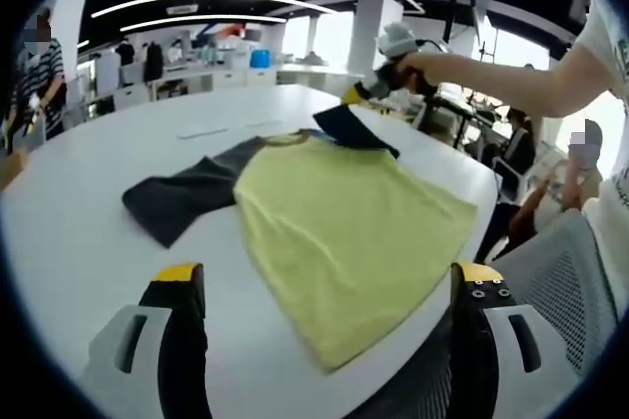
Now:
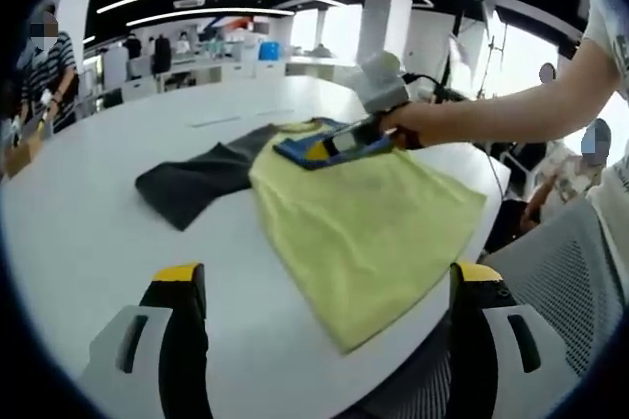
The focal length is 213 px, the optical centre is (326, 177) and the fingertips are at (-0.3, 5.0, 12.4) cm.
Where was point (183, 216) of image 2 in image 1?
[168, 234]
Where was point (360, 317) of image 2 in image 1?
[344, 337]
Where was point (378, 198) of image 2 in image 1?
[363, 213]
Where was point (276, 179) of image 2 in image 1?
[260, 195]
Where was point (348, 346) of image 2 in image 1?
[331, 365]
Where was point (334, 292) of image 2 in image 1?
[317, 311]
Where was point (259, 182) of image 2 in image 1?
[243, 198]
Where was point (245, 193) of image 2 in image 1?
[229, 210]
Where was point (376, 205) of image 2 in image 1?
[361, 220]
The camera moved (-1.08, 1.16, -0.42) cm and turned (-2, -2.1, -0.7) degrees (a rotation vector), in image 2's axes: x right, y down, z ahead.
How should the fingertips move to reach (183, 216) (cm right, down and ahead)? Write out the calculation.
Same point in image 1: (168, 234)
Lens distortion: too large to triangulate
Depth ~ 21.7 cm
Right of the camera ~ -17.7 cm
Down from the camera ~ 4.9 cm
From the fingertips = (right, down, depth) - fingertips = (-17.7, 4.9, 21.7) - (-0.3, 5.0, 12.4) = (-17.4, -0.1, 9.3) cm
Between the fingers? no
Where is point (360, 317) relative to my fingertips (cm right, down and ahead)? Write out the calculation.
Same point in image 1: (344, 337)
Lens distortion: too large to triangulate
Depth ~ 15.4 cm
Right of the camera ~ 3.0 cm
Down from the camera ~ 12.2 cm
From the fingertips = (right, down, depth) - fingertips = (3.0, 12.2, 15.4) - (-0.3, 5.0, 12.4) = (3.3, 7.2, 3.0) cm
Between the fingers? no
